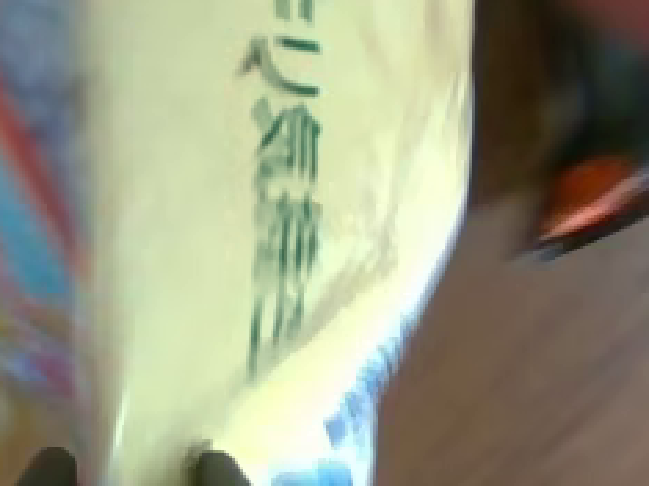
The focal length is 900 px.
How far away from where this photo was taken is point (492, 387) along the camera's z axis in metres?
0.265

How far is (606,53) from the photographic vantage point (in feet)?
0.750

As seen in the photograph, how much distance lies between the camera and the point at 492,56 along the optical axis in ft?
0.778

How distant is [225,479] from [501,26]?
176 millimetres

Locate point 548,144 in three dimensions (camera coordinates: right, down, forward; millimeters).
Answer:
(55, -25, 242)

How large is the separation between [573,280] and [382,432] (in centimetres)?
6.6

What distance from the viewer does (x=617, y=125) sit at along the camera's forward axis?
23.4 centimetres

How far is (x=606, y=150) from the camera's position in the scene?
0.237 metres

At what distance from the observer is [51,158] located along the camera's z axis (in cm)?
24.2

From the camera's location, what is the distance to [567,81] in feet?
0.770

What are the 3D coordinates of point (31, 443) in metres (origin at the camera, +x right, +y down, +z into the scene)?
(-0.091, 0.063, 0.272)

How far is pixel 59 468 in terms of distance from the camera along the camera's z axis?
0.281ft

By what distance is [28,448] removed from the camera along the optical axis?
0.272m

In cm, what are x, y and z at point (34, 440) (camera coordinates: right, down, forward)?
(-9.0, 6.2, 27.1)
